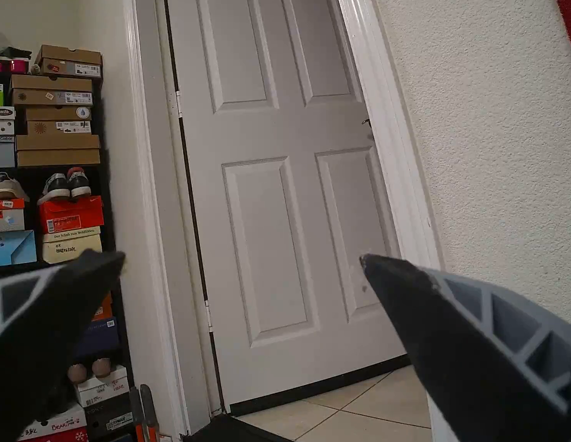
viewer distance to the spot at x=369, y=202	140.2 centimetres
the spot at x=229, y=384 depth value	121.6 centimetres
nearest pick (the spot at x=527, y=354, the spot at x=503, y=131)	the spot at x=527, y=354
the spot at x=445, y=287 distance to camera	9.0 centimetres
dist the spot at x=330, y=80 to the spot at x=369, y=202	48.9 centimetres
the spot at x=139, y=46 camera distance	118.1 centimetres
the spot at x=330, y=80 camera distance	140.4 centimetres
